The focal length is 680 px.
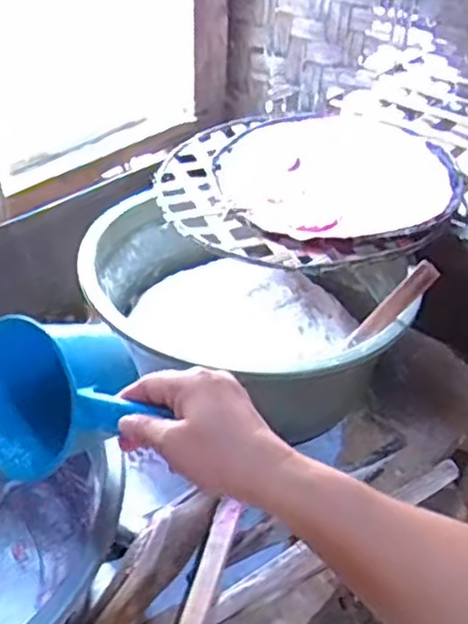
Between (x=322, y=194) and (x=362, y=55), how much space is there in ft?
0.944

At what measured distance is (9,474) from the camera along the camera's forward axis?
51.9 cm

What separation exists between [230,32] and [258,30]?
0.057 metres

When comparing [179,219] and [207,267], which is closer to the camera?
[179,219]

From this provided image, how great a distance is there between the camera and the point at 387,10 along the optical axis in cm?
101.3

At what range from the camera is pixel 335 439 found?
845mm

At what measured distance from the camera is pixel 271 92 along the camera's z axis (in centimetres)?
120.3

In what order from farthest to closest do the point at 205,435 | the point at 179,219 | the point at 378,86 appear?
1. the point at 378,86
2. the point at 179,219
3. the point at 205,435

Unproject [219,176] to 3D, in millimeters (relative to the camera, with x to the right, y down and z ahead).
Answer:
(-22, -196, 990)

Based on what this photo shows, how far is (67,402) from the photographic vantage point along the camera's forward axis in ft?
1.588

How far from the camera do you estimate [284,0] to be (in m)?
1.105

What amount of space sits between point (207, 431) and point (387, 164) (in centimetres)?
71.2

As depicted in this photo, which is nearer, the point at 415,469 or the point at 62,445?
the point at 62,445

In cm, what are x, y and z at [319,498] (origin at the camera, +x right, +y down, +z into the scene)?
(4.7, 10.3, 37.7)

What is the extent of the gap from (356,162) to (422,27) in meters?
0.211

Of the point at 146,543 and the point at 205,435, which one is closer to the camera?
the point at 205,435

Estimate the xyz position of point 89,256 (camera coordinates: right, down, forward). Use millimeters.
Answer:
(-174, -67, 820)

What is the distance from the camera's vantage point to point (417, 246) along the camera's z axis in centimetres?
87.6

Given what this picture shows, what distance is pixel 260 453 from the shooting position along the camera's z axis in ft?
1.242

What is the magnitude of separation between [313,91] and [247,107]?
5.43 inches

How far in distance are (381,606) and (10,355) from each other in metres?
0.307

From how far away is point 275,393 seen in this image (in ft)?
3.021

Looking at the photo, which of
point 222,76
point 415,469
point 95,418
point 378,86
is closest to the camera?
point 95,418
